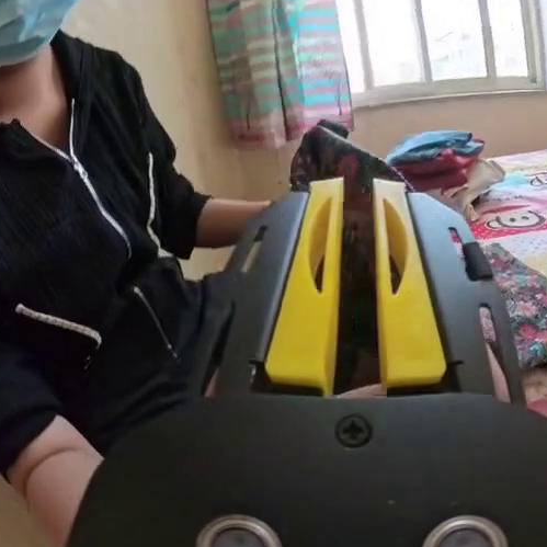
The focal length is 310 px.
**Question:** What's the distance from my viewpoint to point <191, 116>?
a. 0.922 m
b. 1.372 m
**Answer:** b

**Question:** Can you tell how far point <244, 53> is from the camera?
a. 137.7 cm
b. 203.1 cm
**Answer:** a

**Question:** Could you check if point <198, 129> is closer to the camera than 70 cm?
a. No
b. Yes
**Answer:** a

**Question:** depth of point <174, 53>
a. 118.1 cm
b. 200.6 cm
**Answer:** a

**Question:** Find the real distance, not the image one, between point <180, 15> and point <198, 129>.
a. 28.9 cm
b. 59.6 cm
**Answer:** b

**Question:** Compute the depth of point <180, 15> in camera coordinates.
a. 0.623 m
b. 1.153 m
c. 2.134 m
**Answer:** b

